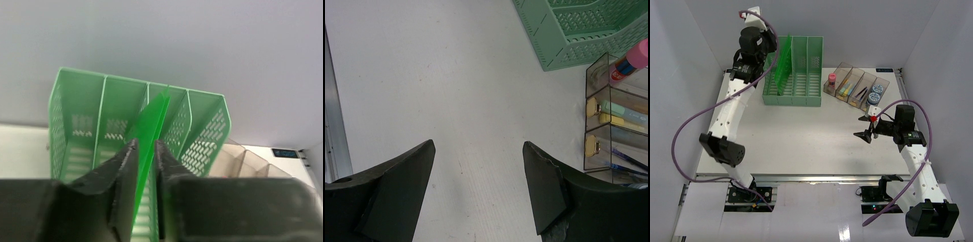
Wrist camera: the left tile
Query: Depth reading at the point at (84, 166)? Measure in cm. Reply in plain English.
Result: It's about 57.5 centimeters away.
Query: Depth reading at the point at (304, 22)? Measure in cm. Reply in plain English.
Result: It's about 41.3 centimeters away.
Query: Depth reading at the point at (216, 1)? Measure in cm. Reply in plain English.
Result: It's about 36.6 centimeters away.
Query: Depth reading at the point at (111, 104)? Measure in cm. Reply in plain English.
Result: It's about 46.6 centimeters away.
